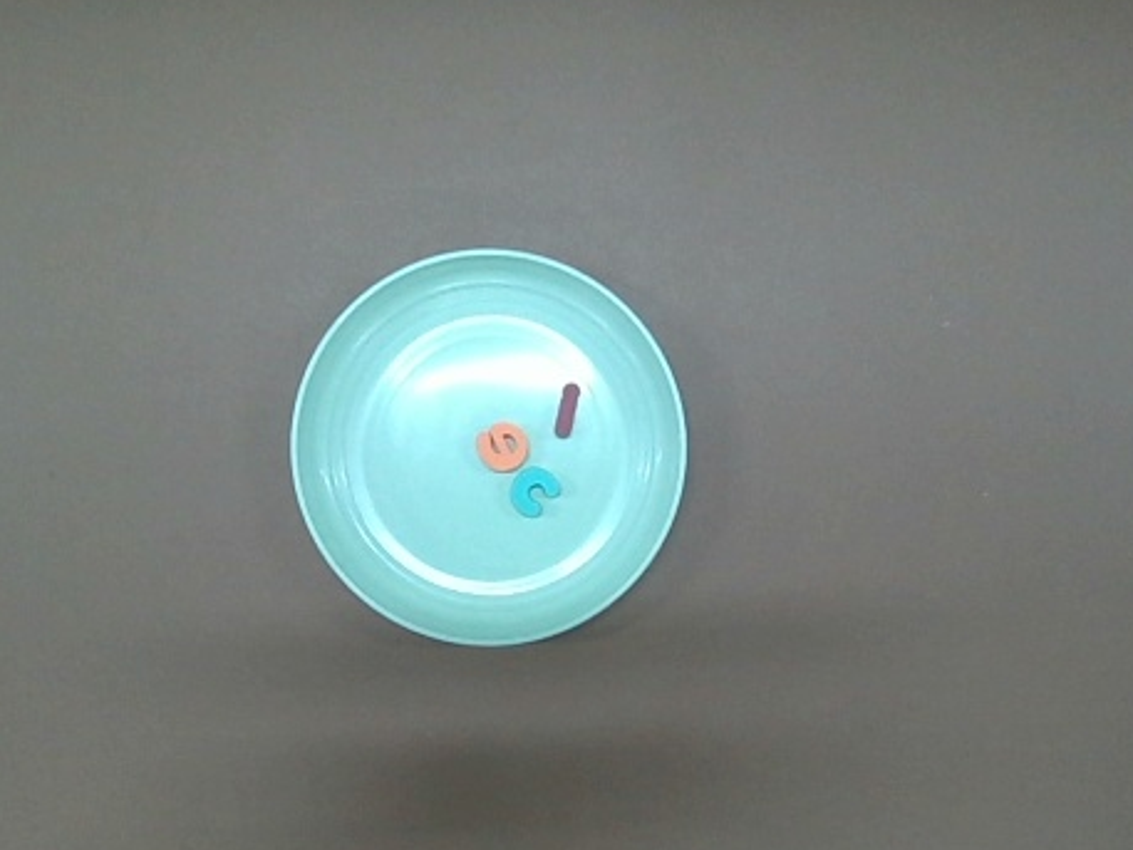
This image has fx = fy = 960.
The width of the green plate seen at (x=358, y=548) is 198 millimeters.
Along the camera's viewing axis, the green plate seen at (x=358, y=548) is 494 millimeters out.
